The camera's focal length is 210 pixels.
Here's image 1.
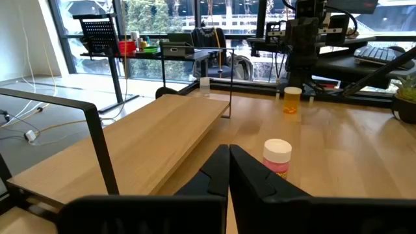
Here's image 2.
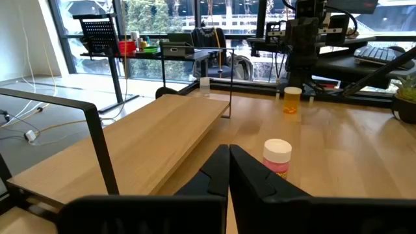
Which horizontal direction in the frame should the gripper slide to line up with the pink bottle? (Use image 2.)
Right
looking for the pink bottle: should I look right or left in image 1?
Right
